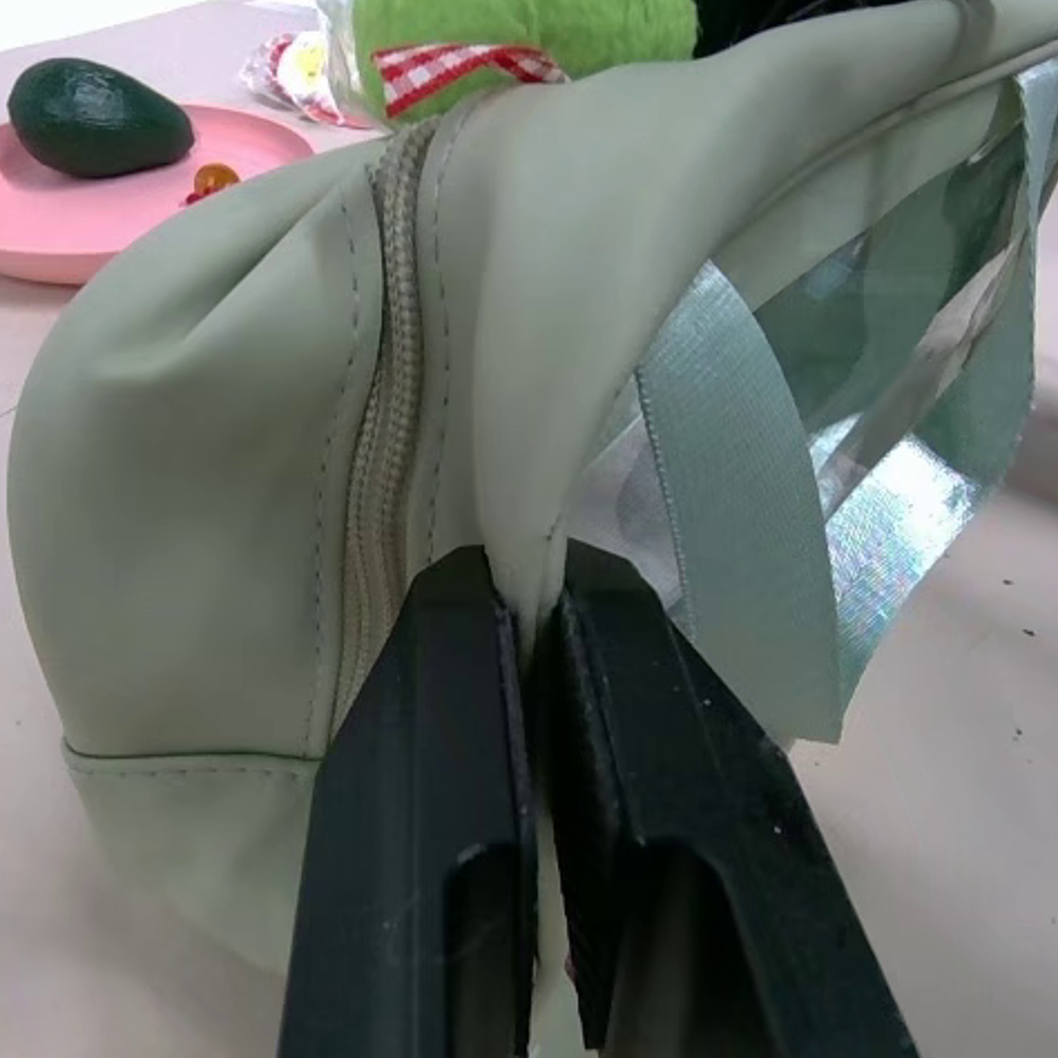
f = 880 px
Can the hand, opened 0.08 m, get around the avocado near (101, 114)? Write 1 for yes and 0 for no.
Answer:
1
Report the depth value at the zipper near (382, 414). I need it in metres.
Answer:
about 0.105 m
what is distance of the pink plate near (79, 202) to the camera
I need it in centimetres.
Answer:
about 43.9 cm
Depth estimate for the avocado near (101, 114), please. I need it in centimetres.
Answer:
about 41.3 cm
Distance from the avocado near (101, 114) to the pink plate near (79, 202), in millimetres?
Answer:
about 47 mm
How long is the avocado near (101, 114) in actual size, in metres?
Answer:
about 0.084 m
